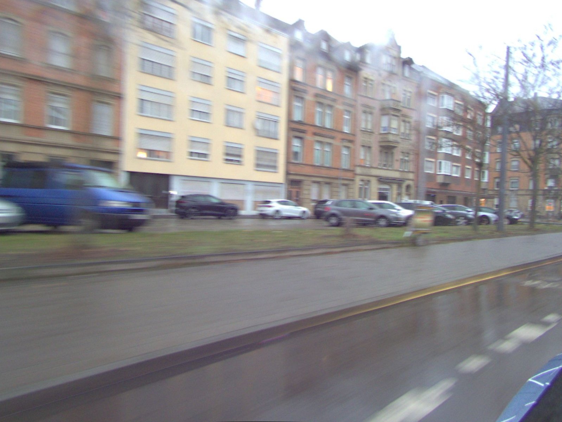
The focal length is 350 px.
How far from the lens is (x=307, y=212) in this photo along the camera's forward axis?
88.8 ft

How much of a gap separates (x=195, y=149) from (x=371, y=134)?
68.0 ft

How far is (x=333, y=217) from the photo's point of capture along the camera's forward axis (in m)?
18.4

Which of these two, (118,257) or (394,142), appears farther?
(394,142)

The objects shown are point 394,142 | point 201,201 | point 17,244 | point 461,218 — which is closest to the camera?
point 17,244

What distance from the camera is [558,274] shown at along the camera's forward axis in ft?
28.3

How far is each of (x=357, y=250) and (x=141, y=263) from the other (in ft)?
18.5

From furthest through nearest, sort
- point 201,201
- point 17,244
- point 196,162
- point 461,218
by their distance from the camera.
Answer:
point 196,162 → point 461,218 → point 201,201 → point 17,244

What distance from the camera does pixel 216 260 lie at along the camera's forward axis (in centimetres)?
697

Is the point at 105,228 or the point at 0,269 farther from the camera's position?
the point at 105,228

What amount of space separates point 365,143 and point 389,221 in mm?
21269

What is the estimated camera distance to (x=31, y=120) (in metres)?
18.3

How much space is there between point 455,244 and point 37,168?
13.0m

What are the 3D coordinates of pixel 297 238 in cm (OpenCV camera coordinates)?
(45, 74, 961)

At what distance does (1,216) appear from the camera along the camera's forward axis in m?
7.56

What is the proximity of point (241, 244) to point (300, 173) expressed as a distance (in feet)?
78.4

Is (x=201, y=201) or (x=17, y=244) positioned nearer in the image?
(x=17, y=244)

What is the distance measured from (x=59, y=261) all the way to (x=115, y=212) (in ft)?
11.6

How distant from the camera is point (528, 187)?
212 ft

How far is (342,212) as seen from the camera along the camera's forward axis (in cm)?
1830

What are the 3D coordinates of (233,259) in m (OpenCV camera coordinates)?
(-1.00, 0.96, 7.25)

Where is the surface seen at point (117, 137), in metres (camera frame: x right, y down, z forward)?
(-10.24, -4.43, 21.26)

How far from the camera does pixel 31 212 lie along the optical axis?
9.25 m
